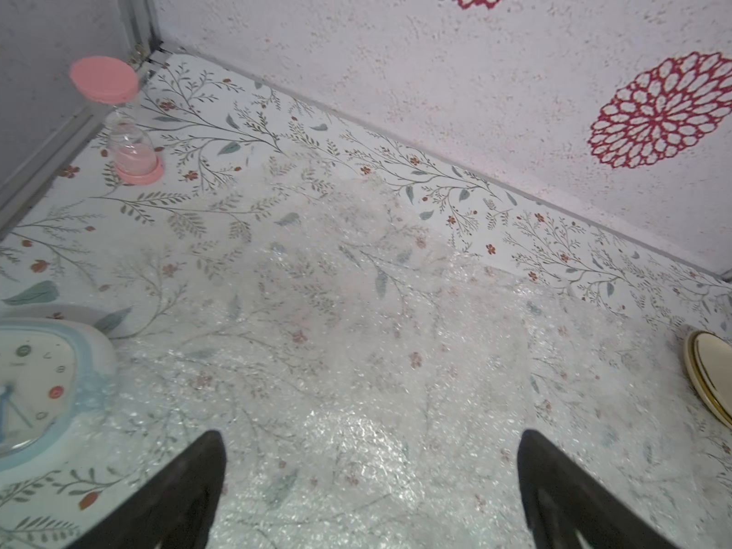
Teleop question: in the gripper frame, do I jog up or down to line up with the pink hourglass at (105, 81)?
up

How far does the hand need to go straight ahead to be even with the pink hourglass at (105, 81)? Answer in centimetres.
23.1

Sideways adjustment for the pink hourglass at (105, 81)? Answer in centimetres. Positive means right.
-22.2

